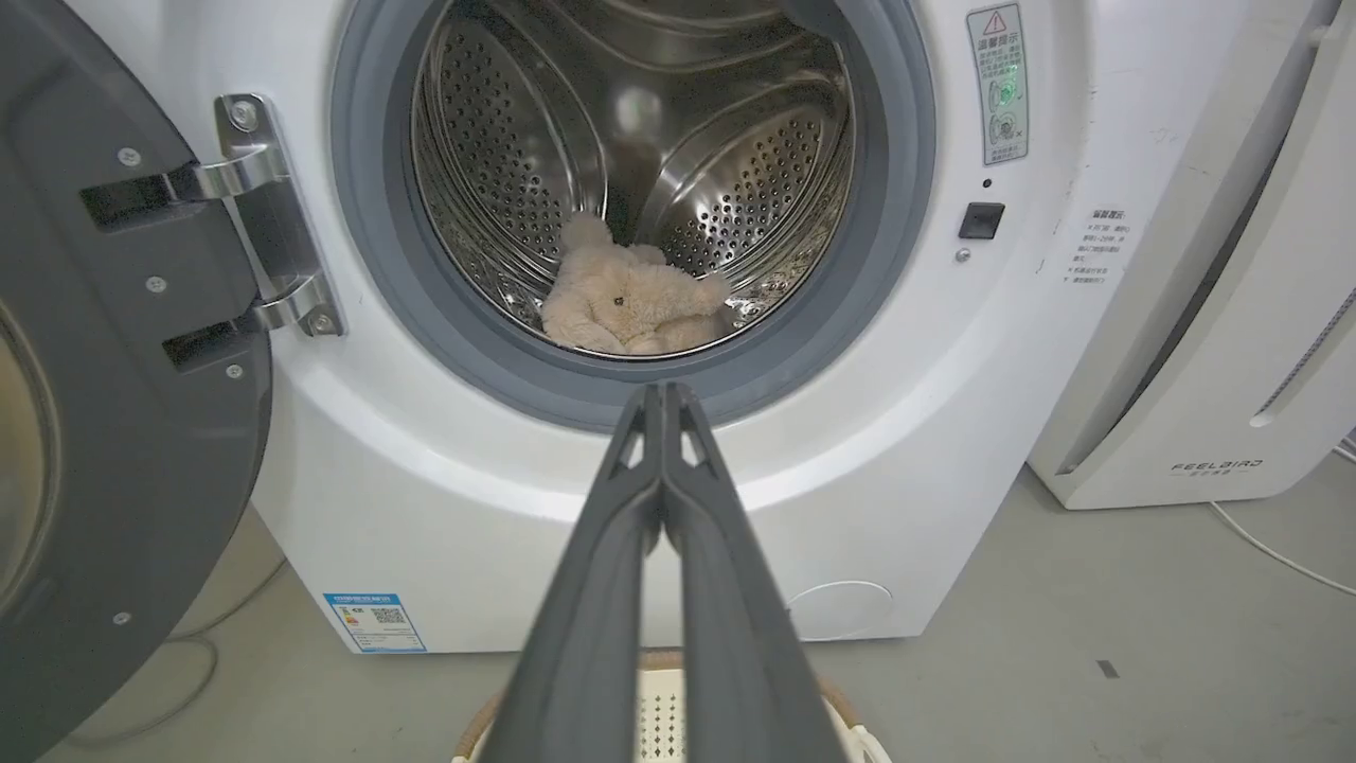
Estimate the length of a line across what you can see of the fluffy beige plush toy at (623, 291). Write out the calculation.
True size ~ 16.6 cm
Endpoints: (558, 274), (726, 318)
Apparent size = sqrt((726 - 558)**2 + (318 - 274)**2) = 174 px
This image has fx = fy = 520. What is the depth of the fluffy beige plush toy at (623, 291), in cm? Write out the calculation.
Depth = focal length * true size / apparent size = 520 * 16.6 / 174 = 49.6 cm
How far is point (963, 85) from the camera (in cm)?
26.8
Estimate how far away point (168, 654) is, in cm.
55.2
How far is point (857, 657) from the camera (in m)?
0.567
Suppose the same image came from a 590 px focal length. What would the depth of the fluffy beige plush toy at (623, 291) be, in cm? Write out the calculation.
Depth = focal length * true size / apparent size = 590 * 16.6 / 174 = 56.3 cm
